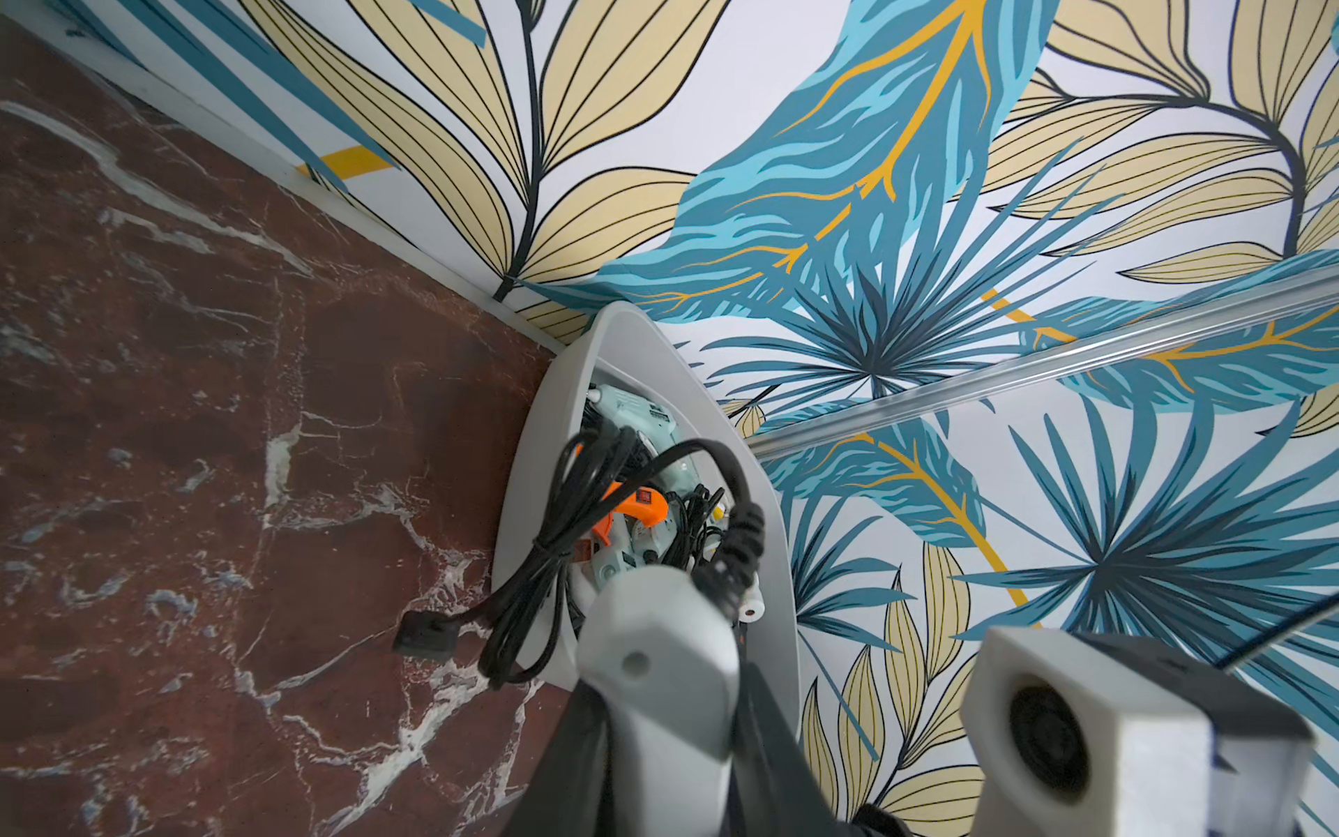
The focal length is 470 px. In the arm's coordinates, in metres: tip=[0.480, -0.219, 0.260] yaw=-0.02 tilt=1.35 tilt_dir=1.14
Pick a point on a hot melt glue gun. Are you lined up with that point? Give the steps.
Hot melt glue gun: at (657, 646)
Spot straight below the gripper: (152, 734)
Gap right in the picture ≈ -0.023 m (measured in the arm's xy plane; from this camera angle, the point appears right of the landing spot)
Gap up in the picture ≈ 0.001 m
Picture right, in the arm's axes = (cos(yaw), sin(yaw)) = (cos(-0.02), sin(-0.02)) = (1.000, -0.020)
Picture up, in the arm's axes = (-sin(yaw), cos(yaw)) = (0.020, 1.000)
Move = gap right × picture right + gap up × picture up = -0.023 × (1.000, -0.020) + 0.001 × (0.020, 1.000) = (-0.023, 0.001) m
Target = tip + move = (0.480, -0.219) + (-0.023, 0.001) = (0.457, -0.218) m
Distance to move = √((-0.023)² + 0.001²) = 0.023 m
Lined up (within 0.02 m)? 0.023 ≥ 0.02, so no
